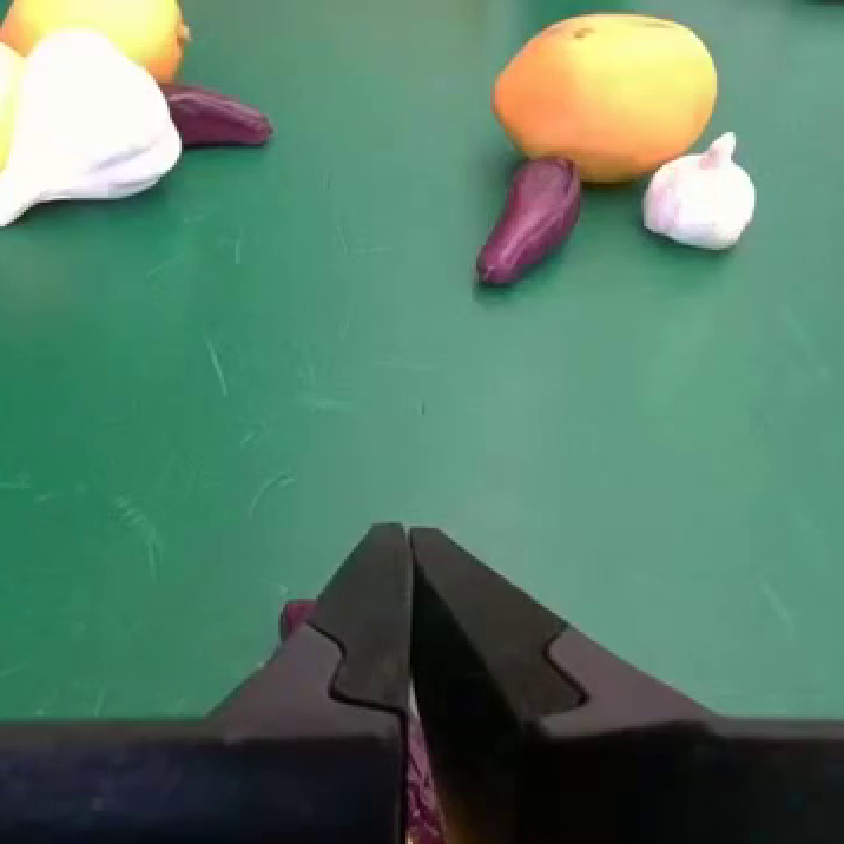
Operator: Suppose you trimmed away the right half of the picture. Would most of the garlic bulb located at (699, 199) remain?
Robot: no
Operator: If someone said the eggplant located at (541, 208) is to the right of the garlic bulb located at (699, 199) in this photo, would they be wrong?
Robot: yes
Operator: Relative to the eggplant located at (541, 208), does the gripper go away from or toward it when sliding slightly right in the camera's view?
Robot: toward
